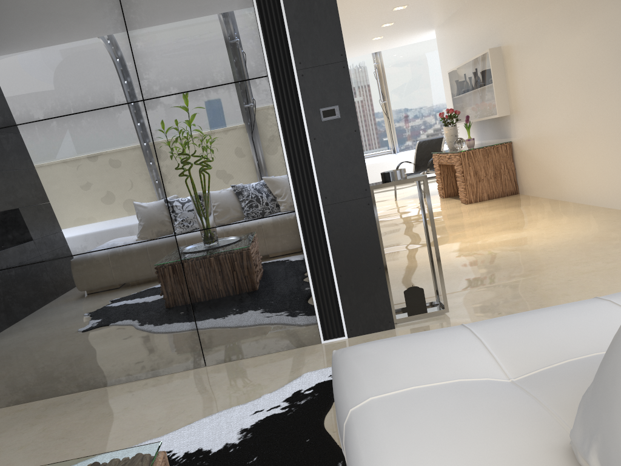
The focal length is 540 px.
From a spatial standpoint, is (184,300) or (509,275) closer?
(184,300)

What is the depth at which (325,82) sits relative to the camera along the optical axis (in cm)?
303

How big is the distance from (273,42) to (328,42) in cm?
31

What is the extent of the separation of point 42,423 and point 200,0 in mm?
2433

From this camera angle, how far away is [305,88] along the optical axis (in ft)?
9.93

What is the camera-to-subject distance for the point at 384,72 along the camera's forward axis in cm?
1233

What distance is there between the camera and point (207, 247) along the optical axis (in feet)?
10.3

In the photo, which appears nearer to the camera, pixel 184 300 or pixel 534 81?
pixel 184 300

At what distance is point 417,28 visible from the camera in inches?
374

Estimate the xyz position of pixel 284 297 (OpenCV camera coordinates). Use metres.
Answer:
(-0.16, 0.38, 3.19)

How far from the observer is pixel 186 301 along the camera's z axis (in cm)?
317

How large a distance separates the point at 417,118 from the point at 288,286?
10387 millimetres

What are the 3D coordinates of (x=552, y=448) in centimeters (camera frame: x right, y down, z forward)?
(47, 42, 105)

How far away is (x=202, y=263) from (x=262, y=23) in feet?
4.57

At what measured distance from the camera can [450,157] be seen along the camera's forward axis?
25.8ft

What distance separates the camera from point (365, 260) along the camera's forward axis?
318cm

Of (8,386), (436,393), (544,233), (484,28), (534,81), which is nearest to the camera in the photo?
(436,393)

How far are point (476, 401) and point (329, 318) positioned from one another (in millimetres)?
1991

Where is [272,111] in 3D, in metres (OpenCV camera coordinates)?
(-0.21, -0.68, 3.04)

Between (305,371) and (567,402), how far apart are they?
1821 millimetres

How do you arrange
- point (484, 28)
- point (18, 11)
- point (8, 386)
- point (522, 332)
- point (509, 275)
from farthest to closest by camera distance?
1. point (484, 28)
2. point (509, 275)
3. point (8, 386)
4. point (18, 11)
5. point (522, 332)

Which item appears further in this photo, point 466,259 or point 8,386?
point 466,259

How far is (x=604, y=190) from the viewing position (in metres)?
5.51
